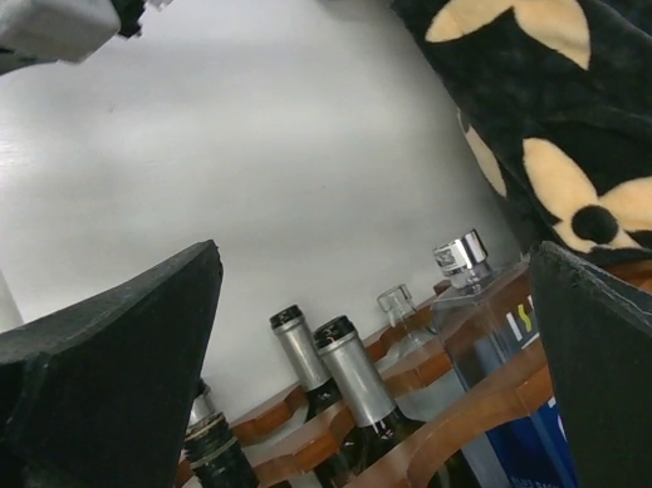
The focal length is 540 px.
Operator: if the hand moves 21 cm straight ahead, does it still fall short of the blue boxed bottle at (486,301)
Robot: no
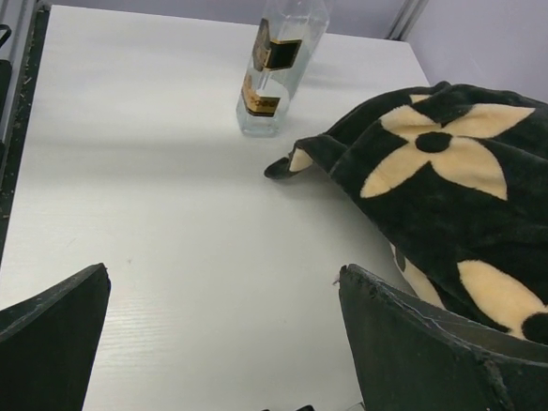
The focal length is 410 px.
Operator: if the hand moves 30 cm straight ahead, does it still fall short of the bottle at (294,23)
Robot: yes
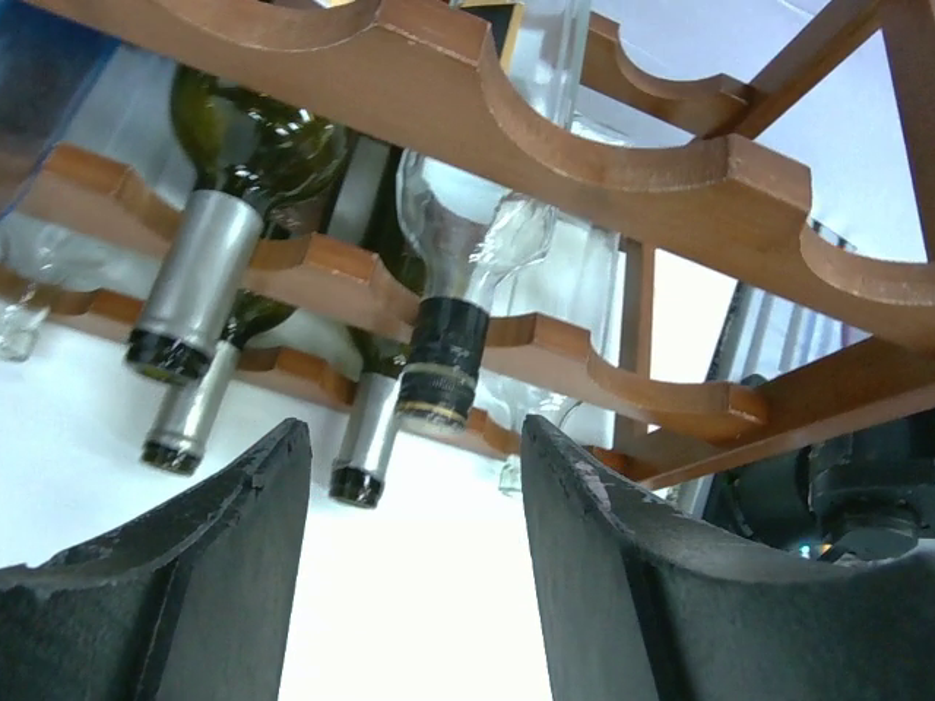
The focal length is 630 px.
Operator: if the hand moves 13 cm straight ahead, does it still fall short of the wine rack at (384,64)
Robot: no
